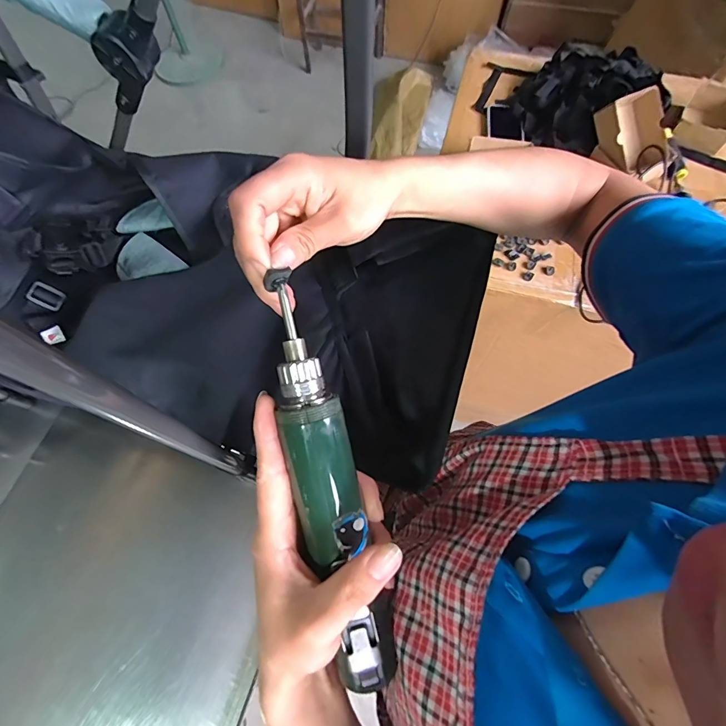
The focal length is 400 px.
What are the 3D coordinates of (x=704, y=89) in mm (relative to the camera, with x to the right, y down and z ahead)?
(778, -622, 904)

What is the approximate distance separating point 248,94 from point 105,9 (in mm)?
2002

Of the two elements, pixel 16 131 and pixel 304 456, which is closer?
pixel 304 456

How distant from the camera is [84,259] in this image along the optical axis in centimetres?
50.0

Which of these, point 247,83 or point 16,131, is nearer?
point 16,131

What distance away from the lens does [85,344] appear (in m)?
0.40

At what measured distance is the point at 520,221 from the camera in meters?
0.35

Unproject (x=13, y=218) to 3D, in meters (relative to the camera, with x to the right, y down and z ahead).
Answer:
(-0.460, -0.189, 0.521)

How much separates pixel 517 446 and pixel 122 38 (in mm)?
548

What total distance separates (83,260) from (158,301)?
0.16 meters

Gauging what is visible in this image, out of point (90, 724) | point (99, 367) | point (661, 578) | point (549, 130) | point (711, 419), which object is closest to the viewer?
point (661, 578)

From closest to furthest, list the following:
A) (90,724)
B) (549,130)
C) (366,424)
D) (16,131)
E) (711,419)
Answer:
(711,419) → (366,424) → (16,131) → (90,724) → (549,130)

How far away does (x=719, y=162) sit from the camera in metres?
0.84

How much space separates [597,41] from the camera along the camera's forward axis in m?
2.07

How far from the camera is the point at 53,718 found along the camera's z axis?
1.944 feet

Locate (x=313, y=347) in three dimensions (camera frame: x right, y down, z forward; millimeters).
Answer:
(-47, -15, 374)

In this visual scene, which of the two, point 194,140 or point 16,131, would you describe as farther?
point 194,140

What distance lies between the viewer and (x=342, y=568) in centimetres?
21.1

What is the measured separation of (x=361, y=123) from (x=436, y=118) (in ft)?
6.05

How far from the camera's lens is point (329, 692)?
0.26 meters

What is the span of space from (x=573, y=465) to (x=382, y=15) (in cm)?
251.9

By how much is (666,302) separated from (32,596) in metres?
0.92

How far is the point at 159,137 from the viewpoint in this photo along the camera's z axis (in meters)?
2.33
